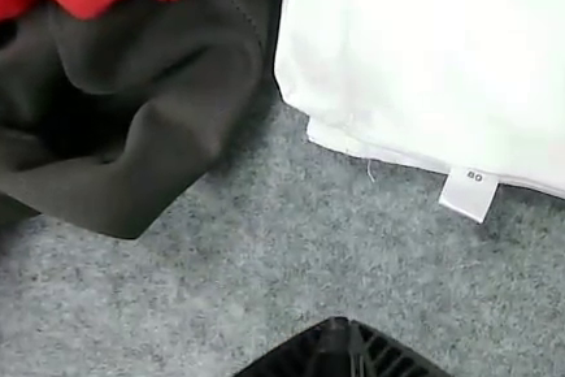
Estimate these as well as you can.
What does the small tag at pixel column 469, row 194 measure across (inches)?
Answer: 0.6in
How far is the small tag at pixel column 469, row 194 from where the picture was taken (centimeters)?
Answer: 18.6cm
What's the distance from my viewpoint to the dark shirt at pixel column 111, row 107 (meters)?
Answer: 0.175m
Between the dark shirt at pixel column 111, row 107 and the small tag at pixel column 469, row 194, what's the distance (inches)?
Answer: 4.4in
